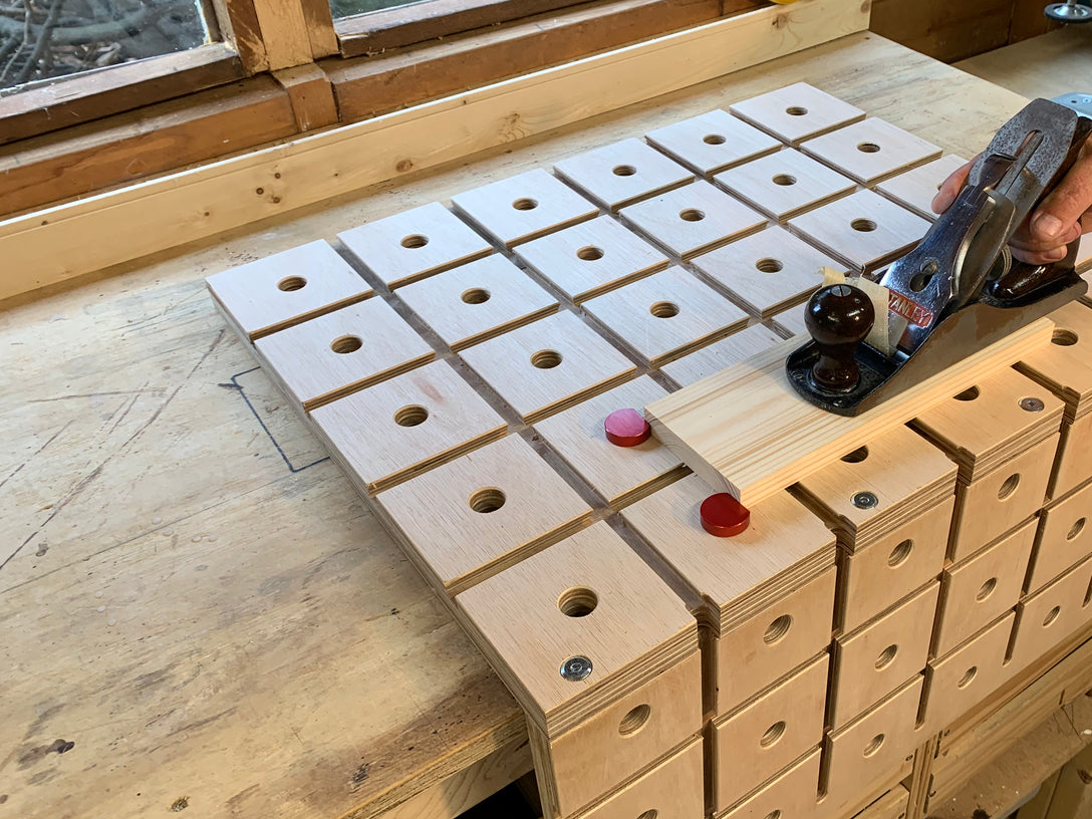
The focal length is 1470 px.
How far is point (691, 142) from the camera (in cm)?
123.7
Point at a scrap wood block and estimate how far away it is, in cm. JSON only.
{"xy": [788, 426], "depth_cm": 88.6}
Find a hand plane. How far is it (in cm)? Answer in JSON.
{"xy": [948, 278], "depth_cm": 90.1}
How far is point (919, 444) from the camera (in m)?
0.90
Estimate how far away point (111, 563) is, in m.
0.89
